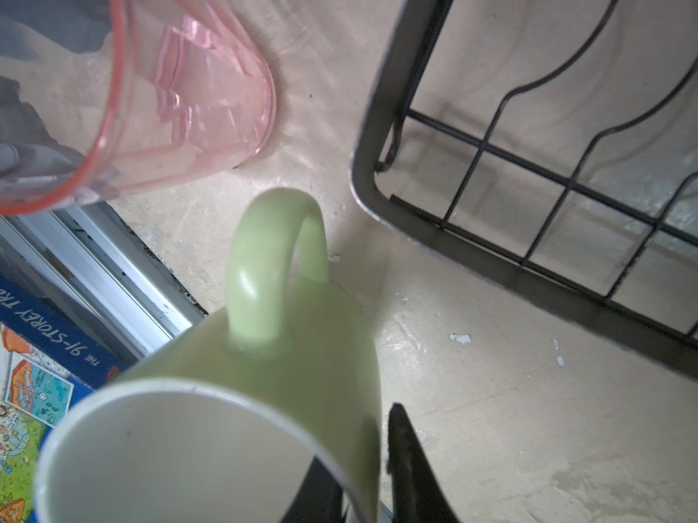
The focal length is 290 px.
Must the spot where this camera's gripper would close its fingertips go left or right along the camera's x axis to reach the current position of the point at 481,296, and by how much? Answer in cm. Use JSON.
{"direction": "right", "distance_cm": 6.2}

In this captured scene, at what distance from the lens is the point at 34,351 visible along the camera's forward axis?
0.18 meters

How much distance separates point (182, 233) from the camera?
0.582ft

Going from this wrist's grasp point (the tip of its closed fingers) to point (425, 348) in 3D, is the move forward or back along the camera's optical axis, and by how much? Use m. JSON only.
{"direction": "forward", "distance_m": 0.068}

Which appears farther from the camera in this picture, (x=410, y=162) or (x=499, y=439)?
(x=499, y=439)

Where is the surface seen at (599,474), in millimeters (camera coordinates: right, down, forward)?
(148, 117, 163)

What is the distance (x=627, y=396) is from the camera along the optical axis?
0.15m

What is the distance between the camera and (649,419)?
147 millimetres

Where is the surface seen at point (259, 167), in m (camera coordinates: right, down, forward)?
(-0.046, -0.046, 0.156)

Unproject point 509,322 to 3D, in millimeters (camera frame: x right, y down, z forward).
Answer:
(85, 30, 149)

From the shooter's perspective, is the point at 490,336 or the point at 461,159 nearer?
the point at 461,159

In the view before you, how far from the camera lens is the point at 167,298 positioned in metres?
0.20

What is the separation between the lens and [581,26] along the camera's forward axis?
0.11 meters

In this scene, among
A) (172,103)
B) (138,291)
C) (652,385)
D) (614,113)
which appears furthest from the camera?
(138,291)

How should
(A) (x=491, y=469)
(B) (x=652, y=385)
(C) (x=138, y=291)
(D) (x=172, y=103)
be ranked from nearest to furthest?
(D) (x=172, y=103)
(B) (x=652, y=385)
(A) (x=491, y=469)
(C) (x=138, y=291)

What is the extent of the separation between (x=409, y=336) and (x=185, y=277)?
0.449 feet

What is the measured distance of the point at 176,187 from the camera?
170 mm

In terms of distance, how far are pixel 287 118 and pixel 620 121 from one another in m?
0.15

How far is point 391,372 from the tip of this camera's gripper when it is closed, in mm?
79

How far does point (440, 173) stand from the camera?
0.14 metres

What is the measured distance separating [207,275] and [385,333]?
0.11 metres

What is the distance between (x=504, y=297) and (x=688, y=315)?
8.2 centimetres

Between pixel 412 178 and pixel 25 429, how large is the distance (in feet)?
0.91

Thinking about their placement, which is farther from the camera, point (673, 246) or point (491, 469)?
point (491, 469)

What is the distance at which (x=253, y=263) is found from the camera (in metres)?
0.07

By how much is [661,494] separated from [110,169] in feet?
0.96

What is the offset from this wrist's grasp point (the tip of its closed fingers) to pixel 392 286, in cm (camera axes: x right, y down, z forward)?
(1.6, -3.7, 6.3)
